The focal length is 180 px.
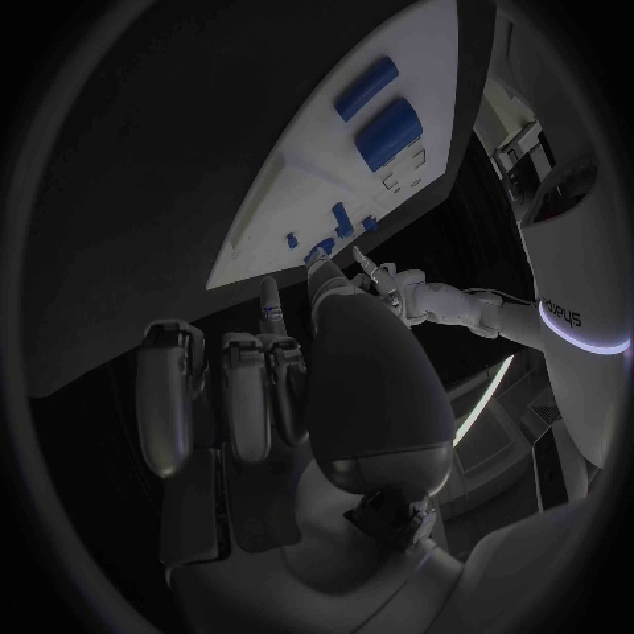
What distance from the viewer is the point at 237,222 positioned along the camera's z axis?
17.1cm

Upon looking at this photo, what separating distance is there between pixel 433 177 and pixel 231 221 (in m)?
0.413

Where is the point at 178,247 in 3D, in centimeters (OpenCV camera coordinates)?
(-14.5, -5.9, 15.4)

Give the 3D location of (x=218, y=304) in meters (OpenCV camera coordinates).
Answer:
(-0.210, -0.021, 0.363)

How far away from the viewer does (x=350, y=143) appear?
14.3cm

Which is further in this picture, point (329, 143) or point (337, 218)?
point (337, 218)

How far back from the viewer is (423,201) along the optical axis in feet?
1.495

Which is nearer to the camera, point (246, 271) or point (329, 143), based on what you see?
point (329, 143)

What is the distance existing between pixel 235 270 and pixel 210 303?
0.113 meters

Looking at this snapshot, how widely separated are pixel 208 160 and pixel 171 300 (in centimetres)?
20.4

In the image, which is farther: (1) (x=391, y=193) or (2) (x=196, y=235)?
(1) (x=391, y=193)

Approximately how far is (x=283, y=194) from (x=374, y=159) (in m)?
0.090

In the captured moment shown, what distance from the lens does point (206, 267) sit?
220 mm

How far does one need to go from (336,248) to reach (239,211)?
34.4 cm

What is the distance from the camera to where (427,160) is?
213mm

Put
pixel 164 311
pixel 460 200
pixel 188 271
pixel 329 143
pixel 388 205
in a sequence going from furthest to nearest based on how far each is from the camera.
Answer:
1. pixel 460 200
2. pixel 388 205
3. pixel 164 311
4. pixel 188 271
5. pixel 329 143

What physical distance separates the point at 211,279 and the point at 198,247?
2.94 inches

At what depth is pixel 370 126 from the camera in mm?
125

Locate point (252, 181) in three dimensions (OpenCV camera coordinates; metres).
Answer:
(-0.057, -0.102, 0.144)

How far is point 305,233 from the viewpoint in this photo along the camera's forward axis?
0.257 m

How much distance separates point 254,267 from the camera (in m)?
0.298

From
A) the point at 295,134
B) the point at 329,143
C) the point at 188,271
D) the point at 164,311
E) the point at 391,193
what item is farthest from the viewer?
the point at 391,193

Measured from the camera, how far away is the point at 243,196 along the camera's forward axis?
15.3 centimetres
